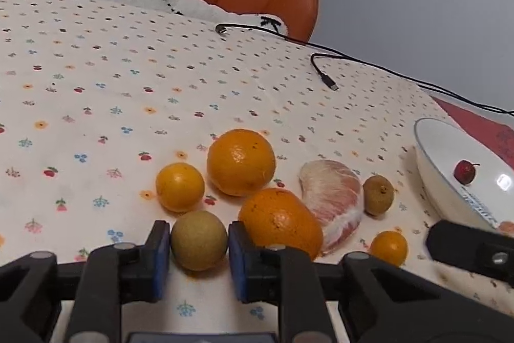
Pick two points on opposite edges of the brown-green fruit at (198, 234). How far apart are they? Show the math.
True size ≈ 2.6 cm
Opposite edges: (197, 210), (201, 272)
Apparent size = √((201 − 197)² + (272 − 210)²) = 62 px
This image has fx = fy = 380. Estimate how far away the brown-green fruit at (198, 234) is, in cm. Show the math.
Depth = focal length × true size / apparent size = 380 × 2.6 / 62 = 15.9 cm
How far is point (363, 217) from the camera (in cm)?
24.0
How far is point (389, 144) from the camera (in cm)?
35.4
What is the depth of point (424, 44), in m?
1.109
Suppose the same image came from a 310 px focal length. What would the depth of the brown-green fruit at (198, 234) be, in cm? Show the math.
Depth = focal length × true size / apparent size = 310 × 2.6 / 62 = 13.0 cm
